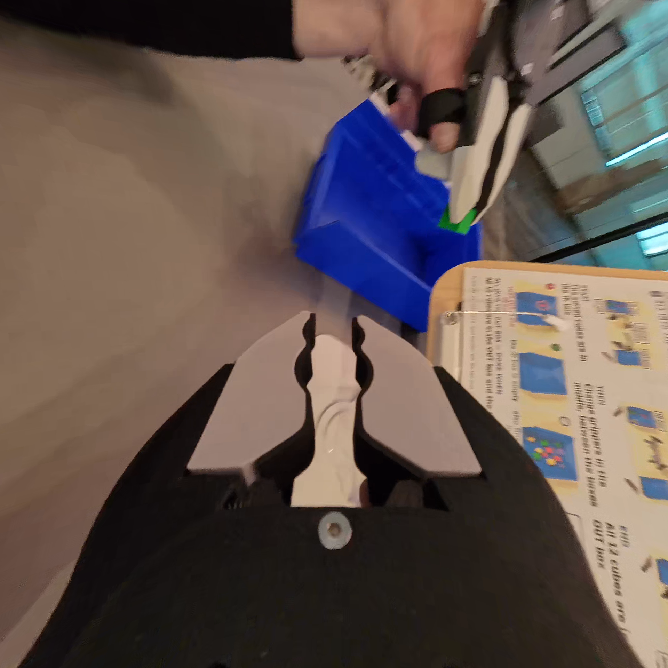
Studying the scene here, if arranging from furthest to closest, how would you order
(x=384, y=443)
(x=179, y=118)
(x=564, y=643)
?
(x=179, y=118) → (x=384, y=443) → (x=564, y=643)

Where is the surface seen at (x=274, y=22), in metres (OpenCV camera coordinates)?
(-0.048, -0.252, 0.227)

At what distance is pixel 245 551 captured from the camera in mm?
47

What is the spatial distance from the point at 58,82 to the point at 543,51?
397mm

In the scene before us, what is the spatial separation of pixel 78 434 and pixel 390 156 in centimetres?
48.3

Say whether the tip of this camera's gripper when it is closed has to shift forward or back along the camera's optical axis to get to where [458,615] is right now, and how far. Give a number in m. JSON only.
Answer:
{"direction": "back", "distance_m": 0.104}

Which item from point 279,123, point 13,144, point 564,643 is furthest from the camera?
point 279,123

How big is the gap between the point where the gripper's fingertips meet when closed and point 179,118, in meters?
0.326

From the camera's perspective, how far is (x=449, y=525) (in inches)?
2.01

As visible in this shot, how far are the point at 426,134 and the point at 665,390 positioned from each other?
25.9cm

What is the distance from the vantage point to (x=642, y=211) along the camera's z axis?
4315 millimetres

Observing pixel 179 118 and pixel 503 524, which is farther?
pixel 179 118

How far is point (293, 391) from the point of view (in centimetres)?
8.4

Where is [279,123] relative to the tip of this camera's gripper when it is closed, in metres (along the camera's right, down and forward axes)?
(-0.077, -0.288, 0.249)

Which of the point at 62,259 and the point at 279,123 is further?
the point at 279,123

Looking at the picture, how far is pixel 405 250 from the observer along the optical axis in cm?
51.5

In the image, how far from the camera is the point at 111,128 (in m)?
0.263

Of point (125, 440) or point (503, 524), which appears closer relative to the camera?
point (503, 524)

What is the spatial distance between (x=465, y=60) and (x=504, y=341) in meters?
0.206

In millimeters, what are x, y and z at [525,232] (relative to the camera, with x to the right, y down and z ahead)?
(2544, -1345, 3730)

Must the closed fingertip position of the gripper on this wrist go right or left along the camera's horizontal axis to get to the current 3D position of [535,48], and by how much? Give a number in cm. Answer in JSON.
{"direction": "right", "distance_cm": 14.0}

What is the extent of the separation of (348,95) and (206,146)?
1.113 feet

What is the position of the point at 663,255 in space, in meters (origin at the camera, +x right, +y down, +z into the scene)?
(4.811, -1.139, 4.086)

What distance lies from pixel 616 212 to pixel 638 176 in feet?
1.916

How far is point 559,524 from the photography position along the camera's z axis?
0.180 feet

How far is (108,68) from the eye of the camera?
272 millimetres

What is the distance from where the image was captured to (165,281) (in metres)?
0.265
